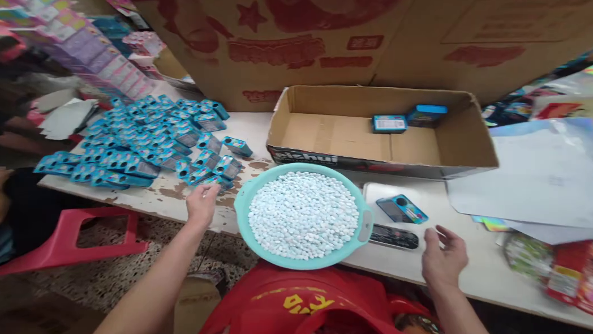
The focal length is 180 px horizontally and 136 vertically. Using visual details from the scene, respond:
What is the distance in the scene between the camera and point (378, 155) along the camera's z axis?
60.8 cm

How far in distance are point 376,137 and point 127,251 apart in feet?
5.011

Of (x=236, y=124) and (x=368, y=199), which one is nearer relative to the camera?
(x=368, y=199)

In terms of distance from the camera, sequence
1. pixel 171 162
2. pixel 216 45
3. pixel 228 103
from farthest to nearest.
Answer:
pixel 228 103
pixel 171 162
pixel 216 45

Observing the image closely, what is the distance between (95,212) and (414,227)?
4.421 ft

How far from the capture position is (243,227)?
1.418 ft

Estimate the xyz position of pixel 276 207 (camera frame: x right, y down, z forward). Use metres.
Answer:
(-0.055, 0.139, 0.486)

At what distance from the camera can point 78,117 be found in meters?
0.819

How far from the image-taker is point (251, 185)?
0.468 metres

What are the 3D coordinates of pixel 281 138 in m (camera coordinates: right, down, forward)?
(-0.057, -0.137, 0.633)

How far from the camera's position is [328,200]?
0.476 meters

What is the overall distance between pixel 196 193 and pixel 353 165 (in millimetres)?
400

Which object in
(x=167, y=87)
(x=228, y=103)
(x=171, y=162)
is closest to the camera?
(x=171, y=162)

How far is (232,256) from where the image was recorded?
42.59 inches

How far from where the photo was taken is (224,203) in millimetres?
567

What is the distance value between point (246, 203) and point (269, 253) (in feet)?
0.504

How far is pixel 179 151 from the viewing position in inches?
22.94

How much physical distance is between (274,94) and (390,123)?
41.9 centimetres

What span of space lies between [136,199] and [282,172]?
0.516m

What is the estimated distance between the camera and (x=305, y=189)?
51.2 centimetres

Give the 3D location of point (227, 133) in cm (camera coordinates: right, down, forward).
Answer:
(-26.6, -17.0, 65.5)

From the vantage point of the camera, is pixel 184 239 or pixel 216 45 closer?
pixel 184 239

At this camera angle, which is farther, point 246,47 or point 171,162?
point 171,162
